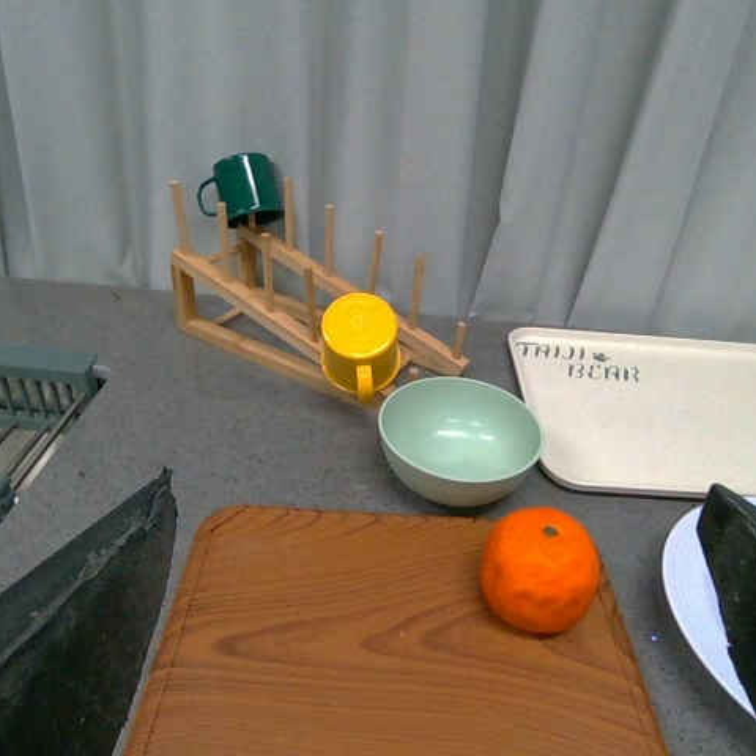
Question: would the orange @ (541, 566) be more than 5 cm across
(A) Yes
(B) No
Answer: A

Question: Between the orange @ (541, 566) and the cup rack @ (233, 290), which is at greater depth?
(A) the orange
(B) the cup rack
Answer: B

